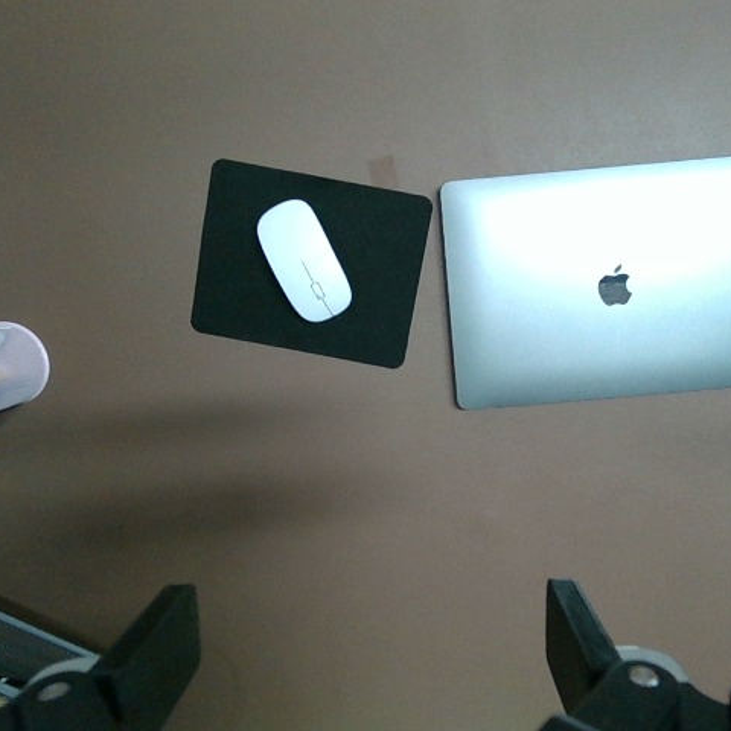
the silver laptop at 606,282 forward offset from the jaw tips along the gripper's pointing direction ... 389 millimeters
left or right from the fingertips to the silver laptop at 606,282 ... right
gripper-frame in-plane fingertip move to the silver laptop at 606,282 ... right: 188 millimeters and up: 111 millimeters
